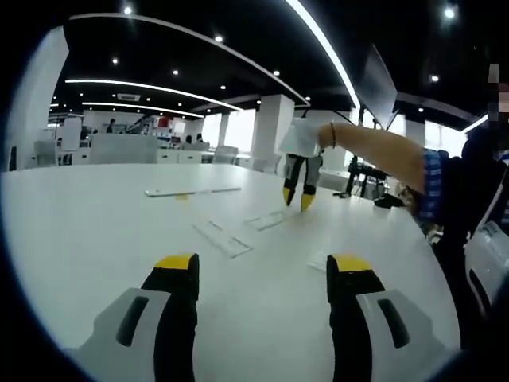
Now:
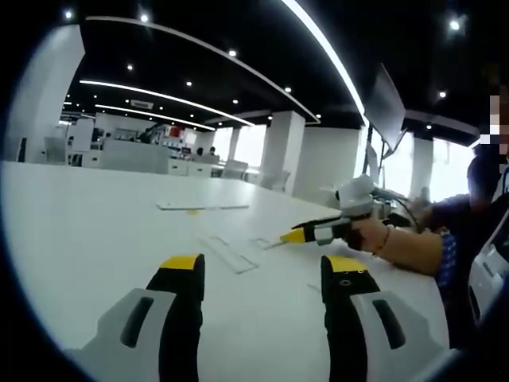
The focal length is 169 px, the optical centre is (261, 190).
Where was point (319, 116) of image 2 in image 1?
[308, 99]
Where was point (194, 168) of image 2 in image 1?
[184, 156]
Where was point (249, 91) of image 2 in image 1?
[237, 77]
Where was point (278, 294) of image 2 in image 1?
[275, 276]
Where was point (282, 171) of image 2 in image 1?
[273, 154]
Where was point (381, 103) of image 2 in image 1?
[372, 85]
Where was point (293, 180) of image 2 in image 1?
[284, 162]
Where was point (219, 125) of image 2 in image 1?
[208, 112]
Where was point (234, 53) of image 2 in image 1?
[220, 39]
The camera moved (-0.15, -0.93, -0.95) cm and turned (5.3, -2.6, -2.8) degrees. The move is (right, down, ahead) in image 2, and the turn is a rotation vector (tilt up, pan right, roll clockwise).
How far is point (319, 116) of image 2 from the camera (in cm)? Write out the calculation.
Match in image 1: (308, 99)
Lens distortion: too large to triangulate
Depth ≈ 469.3 cm
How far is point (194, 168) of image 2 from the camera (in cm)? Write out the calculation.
Match in image 1: (184, 156)
Lens distortion: too large to triangulate
Depth ≈ 286.8 cm
